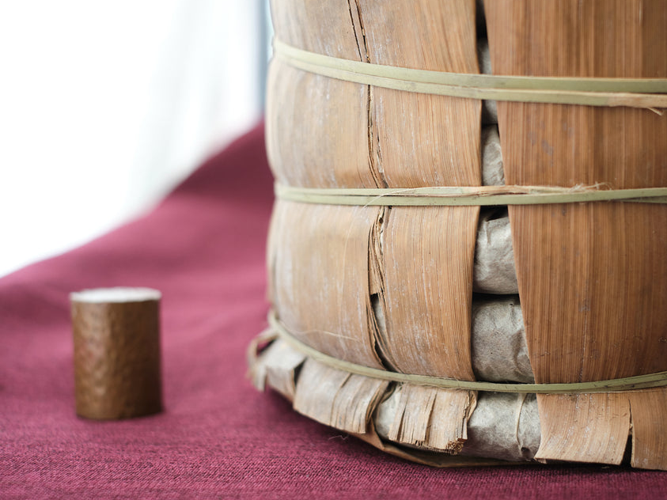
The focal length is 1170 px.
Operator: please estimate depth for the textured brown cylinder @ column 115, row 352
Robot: Its depth is about 38.8 cm.
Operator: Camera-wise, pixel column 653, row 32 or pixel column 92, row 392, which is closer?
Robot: Pixel column 653, row 32 sits closer.
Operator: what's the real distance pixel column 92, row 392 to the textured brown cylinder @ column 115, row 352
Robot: They're about 1.5 cm apart.
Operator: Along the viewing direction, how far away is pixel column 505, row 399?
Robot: Close to 34.1 cm.
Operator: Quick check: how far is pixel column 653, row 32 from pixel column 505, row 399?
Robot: About 11.2 cm.
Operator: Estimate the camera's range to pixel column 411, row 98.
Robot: I'd estimate 33.6 cm.
